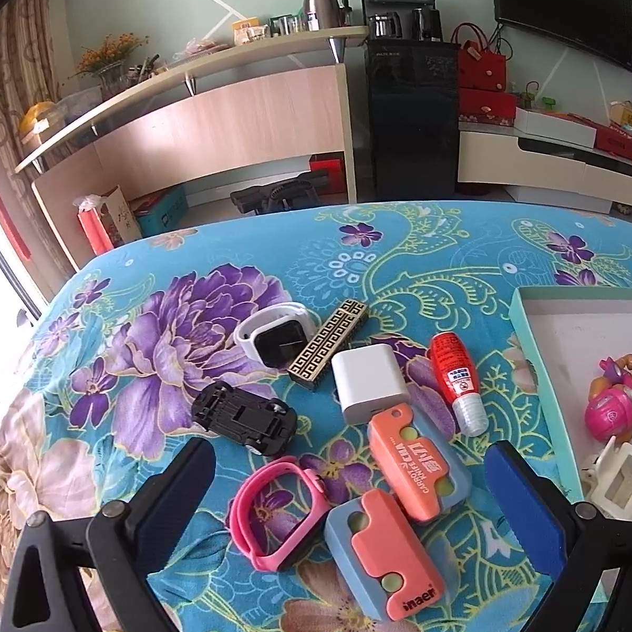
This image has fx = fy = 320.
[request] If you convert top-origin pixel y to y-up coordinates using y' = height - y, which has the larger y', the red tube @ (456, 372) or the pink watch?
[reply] the red tube
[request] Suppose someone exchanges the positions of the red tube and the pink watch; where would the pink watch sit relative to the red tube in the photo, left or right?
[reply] right
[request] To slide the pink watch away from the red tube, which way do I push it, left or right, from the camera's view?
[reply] left
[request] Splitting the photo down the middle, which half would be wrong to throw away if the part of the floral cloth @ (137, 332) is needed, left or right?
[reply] left
